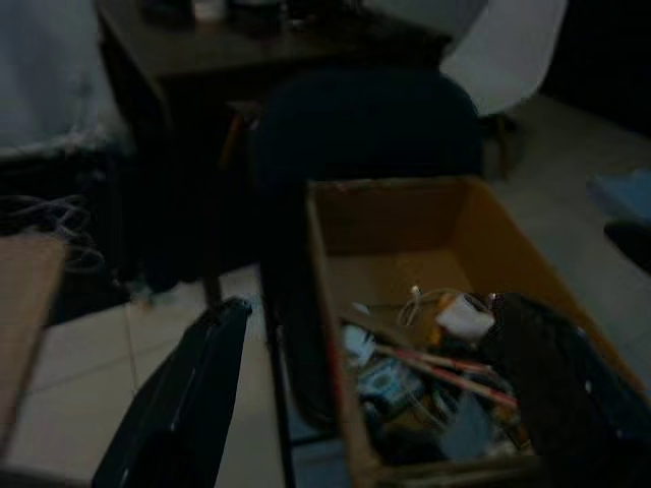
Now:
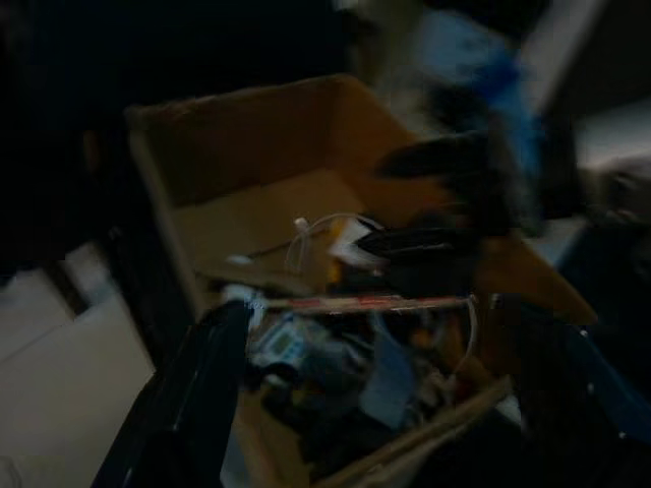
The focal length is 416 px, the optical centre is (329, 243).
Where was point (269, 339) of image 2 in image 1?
[371, 375]
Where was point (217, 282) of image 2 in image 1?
[342, 320]
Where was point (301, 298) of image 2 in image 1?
[404, 349]
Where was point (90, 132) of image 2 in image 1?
[280, 193]
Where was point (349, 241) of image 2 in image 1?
[454, 314]
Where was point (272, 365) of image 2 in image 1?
[371, 395]
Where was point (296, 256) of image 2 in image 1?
[406, 316]
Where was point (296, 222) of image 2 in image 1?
[413, 288]
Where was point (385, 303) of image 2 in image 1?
[475, 371]
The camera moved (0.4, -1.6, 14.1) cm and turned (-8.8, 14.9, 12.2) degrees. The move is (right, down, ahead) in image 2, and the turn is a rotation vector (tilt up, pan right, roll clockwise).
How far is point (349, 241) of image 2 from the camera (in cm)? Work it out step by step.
In image 1: (454, 314)
Lens distortion: small
With the camera's turn undone = (454, 314) rotated by (8.8, -14.9, -12.2) degrees = (347, 233)
Parallax in y = 233 - 241 = -8 px, too small to triangulate
Depth: about 55.0 cm
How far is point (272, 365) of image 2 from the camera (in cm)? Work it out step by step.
In image 1: (371, 395)
Lens distortion: small
With the camera's turn undone = (371, 395) rotated by (8.8, -14.9, -12.2) degrees = (287, 326)
Parallax in y = 326 - 365 = -39 px
Pixels from centre = 326 - 243 = 83 px
Depth = (focal length * move down - pixels from centre * move ahead) / parallax = (416 * (-1.6) - 83 * 14.1) / (-39) = (-665.6 - 1170.3) / (-39) = -1835.9 / (-39) = 47.1 cm
